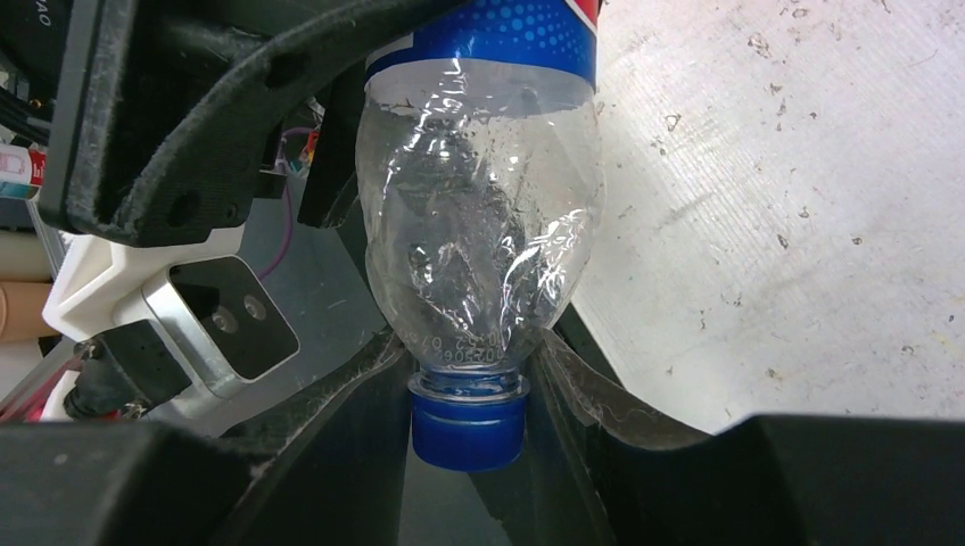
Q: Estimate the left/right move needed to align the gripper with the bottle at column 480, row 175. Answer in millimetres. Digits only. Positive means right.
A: +3
